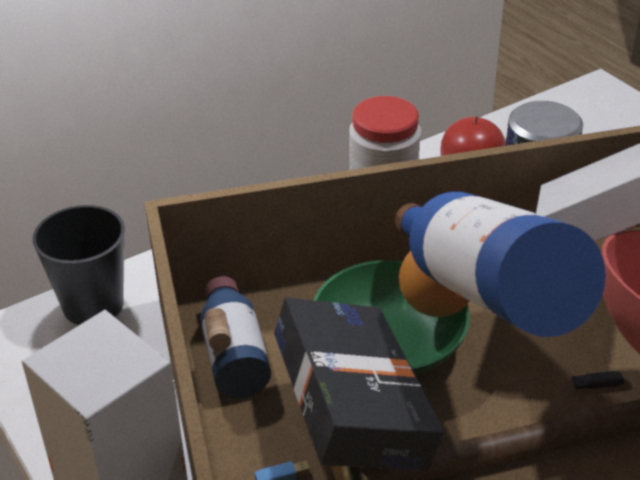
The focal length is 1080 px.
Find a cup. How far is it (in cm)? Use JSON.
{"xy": [85, 277], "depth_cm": 96.8}
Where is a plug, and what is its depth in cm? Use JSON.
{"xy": [598, 380], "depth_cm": 94.1}
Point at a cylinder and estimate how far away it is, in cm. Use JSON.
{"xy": [217, 329], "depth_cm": 90.9}
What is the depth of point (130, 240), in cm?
135.1
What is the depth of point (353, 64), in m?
1.401
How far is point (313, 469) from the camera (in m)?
0.883
